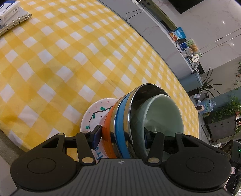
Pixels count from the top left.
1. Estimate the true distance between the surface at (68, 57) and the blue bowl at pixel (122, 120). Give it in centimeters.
about 19.4 cm
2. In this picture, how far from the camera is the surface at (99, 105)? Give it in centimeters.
about 20.9 cm
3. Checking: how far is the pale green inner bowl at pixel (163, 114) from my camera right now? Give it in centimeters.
about 16.8 cm
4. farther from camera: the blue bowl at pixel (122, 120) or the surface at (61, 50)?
the surface at (61, 50)
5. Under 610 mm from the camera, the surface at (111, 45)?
yes
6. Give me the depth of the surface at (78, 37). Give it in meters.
about 0.249 m
